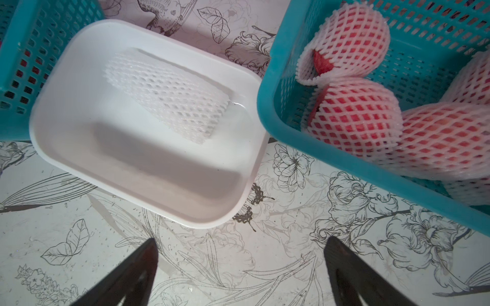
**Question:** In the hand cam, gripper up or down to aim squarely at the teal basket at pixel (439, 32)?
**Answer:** up

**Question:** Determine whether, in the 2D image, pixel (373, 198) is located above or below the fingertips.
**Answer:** above

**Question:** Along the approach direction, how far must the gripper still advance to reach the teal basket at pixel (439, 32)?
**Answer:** 8.2 in

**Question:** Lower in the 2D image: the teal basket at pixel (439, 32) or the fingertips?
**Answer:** the fingertips

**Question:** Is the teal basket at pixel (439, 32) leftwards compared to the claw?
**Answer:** no

